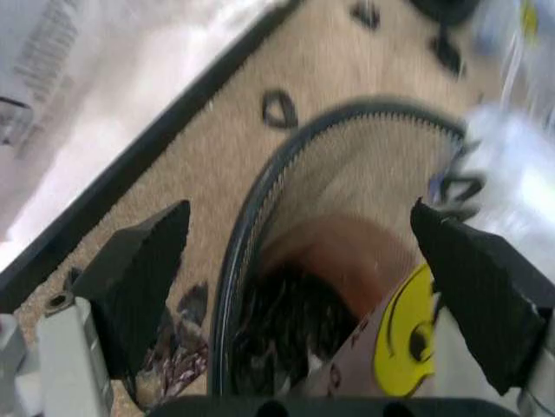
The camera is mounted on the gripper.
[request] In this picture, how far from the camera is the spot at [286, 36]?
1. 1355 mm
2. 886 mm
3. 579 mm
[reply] 3. 579 mm
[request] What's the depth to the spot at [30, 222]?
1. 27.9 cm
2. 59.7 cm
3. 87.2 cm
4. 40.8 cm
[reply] 1. 27.9 cm
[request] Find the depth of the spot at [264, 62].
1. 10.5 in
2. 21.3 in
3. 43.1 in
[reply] 2. 21.3 in
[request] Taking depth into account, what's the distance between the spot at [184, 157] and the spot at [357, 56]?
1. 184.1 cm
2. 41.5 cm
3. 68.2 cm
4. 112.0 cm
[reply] 2. 41.5 cm
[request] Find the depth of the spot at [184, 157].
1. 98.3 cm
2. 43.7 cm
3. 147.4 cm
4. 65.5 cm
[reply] 2. 43.7 cm
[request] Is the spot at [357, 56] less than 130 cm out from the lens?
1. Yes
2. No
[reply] 1. Yes
